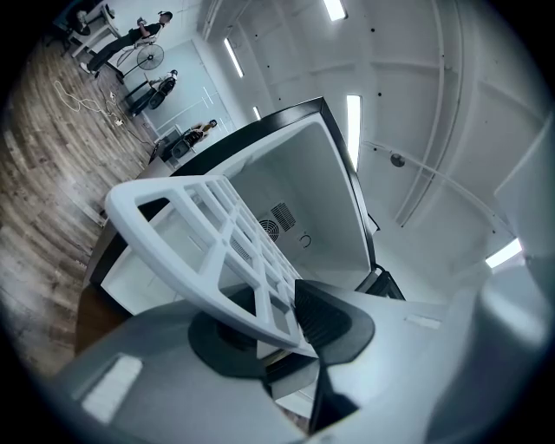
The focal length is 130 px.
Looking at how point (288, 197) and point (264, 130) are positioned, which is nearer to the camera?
point (264, 130)

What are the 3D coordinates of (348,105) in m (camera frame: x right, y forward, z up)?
(0.848, 1.198, 1.418)

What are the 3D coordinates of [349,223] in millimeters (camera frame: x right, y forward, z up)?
(140, 243, -7)

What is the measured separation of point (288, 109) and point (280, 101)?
413.8 cm

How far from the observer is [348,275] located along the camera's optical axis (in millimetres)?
310

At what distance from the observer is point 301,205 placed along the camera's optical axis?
37.6 cm

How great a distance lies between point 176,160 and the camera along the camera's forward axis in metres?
3.018

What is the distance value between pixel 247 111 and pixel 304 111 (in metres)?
4.529

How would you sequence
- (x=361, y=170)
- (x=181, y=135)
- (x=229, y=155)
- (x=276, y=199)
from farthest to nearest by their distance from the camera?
(x=181, y=135)
(x=361, y=170)
(x=276, y=199)
(x=229, y=155)

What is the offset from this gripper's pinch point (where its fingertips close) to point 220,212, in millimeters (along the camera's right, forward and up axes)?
(-52, -17, 58)

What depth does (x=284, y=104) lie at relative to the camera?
112.66 inches

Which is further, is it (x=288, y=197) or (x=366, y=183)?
(x=366, y=183)

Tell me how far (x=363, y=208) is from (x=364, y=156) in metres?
2.803

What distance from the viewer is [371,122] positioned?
166.3 centimetres

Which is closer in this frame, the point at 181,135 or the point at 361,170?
the point at 361,170

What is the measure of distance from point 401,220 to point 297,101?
140.88 inches

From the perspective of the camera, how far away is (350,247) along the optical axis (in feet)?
0.950

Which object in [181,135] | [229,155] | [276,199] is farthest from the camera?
[181,135]

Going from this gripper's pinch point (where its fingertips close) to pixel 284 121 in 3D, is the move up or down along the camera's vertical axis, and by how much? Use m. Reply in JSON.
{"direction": "up", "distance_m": 0.168}

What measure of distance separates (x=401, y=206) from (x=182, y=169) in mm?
3180

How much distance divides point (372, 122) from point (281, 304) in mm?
2821

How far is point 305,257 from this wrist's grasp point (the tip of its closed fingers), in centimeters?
34.5

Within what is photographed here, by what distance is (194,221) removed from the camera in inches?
2.47

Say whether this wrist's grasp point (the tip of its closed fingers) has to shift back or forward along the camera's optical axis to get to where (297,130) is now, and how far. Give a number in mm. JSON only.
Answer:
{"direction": "forward", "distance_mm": 43}

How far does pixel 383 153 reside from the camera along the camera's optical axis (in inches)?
72.10

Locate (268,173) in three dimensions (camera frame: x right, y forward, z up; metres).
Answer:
(-0.029, 0.332, 0.121)

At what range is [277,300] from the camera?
86 millimetres
